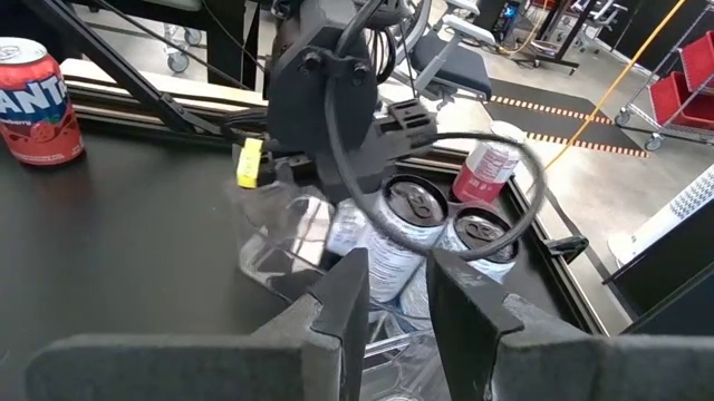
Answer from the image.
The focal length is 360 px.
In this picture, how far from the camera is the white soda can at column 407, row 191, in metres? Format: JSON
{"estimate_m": 0.277}
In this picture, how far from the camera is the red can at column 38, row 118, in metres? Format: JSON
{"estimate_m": 0.371}
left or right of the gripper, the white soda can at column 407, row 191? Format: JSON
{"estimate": "right"}
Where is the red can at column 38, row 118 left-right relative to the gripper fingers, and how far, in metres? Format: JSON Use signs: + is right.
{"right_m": -0.347}
